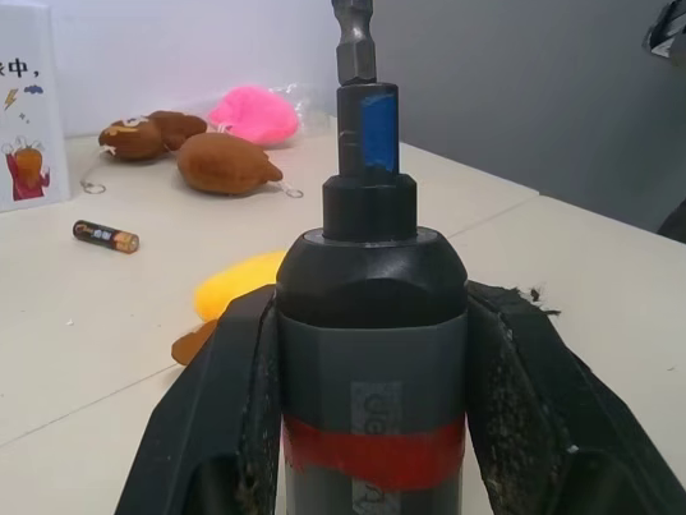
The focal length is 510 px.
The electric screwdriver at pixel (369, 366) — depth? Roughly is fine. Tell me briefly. Depth: 79 millimeters.
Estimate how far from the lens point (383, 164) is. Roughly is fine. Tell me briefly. The camera is 86 millimeters from point (383, 164).
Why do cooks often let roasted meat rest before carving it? Resting helps the meat hold on to more of its juices when it is cut.
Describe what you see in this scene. A gripper with dark jaws holds a grey and black cylindrical tool with a metal bit on top and a red band around its body. Behind it is a pale tabletop with a battery, brown and pink plush-like items, and a yellow object partly hidden by the gripper. A white box with printed pictures stands at the left.
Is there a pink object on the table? Yes, there is.
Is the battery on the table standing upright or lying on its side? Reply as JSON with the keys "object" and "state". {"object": "battery", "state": "lying on its side"}
